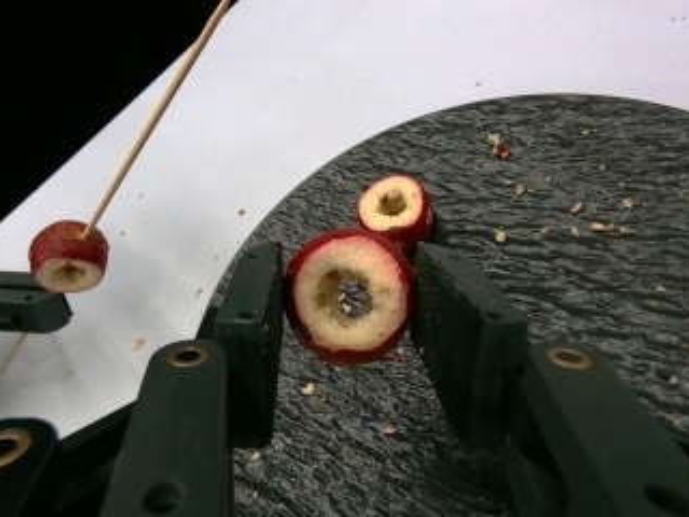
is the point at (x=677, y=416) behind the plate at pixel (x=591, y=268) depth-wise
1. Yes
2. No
2. No
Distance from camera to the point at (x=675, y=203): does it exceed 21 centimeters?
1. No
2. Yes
1. No
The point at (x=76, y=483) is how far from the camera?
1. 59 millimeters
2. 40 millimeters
1. 59 millimeters
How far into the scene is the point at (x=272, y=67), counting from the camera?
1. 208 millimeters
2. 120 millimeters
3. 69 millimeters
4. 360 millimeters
4. 360 millimeters
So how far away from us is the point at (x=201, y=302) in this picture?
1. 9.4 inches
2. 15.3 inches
1. 9.4 inches
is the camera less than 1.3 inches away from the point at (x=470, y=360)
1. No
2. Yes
1. No
